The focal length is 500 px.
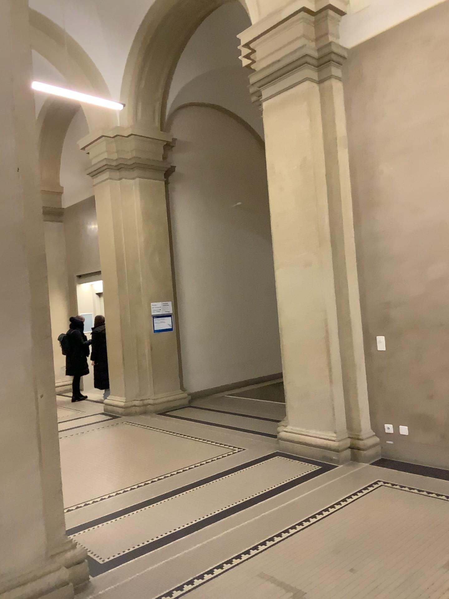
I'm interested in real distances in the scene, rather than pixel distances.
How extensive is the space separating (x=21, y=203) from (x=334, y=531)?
9.85 feet

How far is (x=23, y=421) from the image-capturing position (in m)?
2.87

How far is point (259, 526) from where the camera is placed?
3641mm

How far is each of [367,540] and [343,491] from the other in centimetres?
84

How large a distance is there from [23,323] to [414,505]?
3.14m

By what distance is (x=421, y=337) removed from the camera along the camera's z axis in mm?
4703

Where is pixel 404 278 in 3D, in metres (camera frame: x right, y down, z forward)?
(1.75, -0.14, 4.81)

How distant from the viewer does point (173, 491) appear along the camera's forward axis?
447cm

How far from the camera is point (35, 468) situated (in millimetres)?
2910

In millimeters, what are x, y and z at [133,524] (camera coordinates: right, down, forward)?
(-697, 1785, 3840)

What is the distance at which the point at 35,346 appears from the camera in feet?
9.78

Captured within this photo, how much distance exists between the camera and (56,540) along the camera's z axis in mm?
2998

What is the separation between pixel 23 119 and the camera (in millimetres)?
3074

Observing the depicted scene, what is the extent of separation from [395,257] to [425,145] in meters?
1.08

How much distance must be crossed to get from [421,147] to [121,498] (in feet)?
13.8

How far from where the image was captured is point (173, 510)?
4.05 m

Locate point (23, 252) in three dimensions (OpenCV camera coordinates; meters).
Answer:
(-1.19, -0.24, 2.94)
